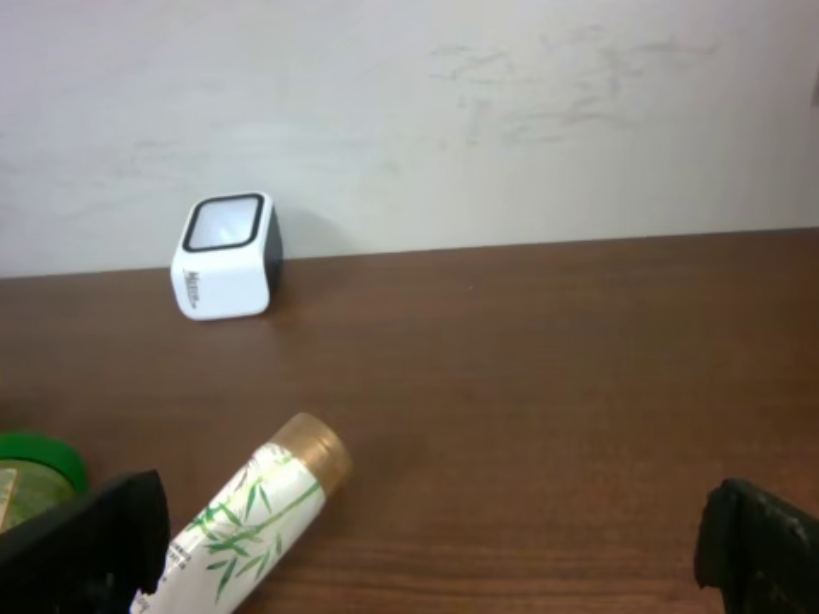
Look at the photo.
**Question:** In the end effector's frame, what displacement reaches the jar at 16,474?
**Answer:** Left by 209 mm, down by 124 mm, forward by 145 mm.

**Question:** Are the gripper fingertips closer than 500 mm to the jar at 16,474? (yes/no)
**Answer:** Yes.

